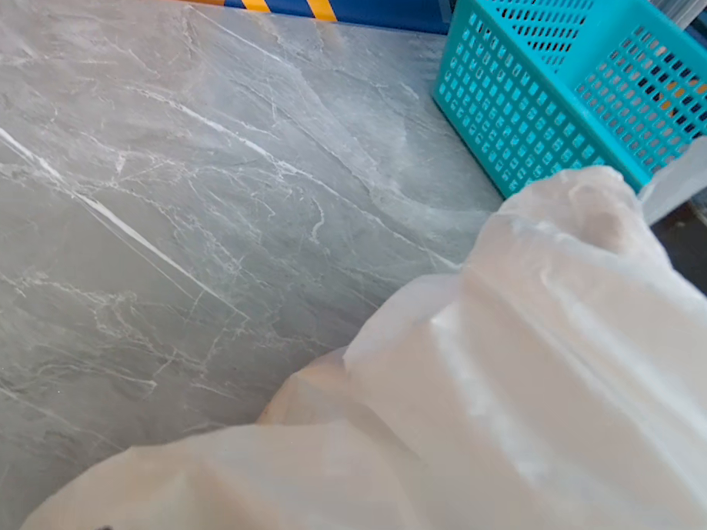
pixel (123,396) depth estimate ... 0.254 m
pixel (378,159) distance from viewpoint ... 0.456 m
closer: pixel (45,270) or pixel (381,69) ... pixel (45,270)
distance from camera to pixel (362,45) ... 0.556 m
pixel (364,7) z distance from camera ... 0.601 m
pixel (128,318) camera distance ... 0.278 m
